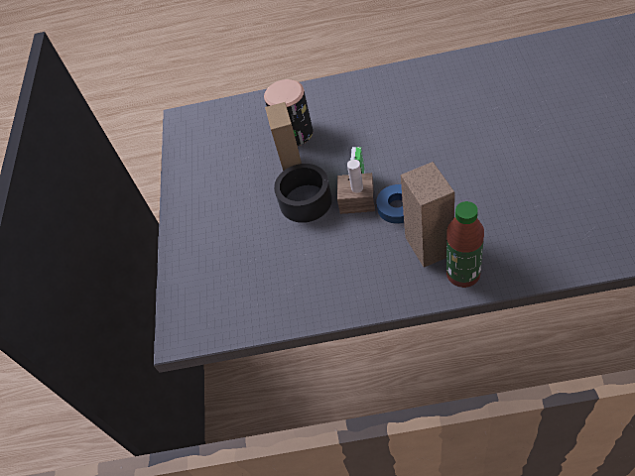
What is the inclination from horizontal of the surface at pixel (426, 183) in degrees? 0
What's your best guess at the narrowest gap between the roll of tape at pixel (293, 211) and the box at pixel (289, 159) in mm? 9
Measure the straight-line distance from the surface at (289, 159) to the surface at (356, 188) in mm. 141
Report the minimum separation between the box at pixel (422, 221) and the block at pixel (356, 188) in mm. 78
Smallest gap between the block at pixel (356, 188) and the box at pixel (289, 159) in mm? 76
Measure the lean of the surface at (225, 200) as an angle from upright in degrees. 90
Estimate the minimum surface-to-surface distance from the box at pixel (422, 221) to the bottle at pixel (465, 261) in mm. 11
